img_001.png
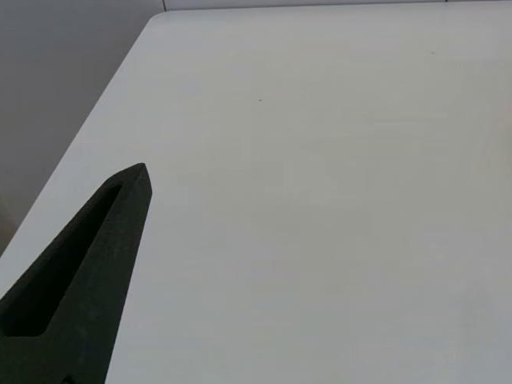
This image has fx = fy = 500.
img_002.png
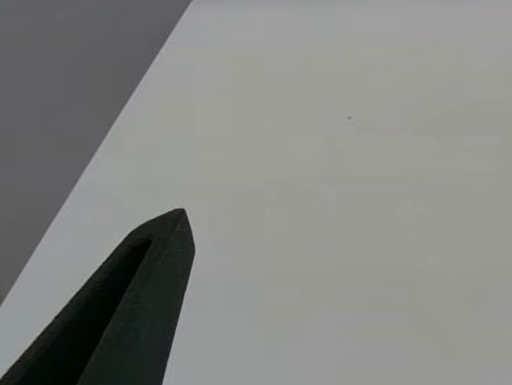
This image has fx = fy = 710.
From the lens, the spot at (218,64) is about 61.8 cm away.
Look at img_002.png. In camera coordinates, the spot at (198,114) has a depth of 55.8 cm.
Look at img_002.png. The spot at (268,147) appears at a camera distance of 50.9 cm.
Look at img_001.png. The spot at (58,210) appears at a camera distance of 42.5 cm.
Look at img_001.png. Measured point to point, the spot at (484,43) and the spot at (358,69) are 16.9 cm apart.
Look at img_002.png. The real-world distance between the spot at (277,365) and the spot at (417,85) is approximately 27.9 cm.
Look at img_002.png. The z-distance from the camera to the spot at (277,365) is 35.5 cm.
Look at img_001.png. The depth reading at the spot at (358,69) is 55.2 cm.
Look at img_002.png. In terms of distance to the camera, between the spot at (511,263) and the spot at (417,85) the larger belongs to the spot at (417,85).
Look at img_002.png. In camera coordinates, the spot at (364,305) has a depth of 37.5 cm.
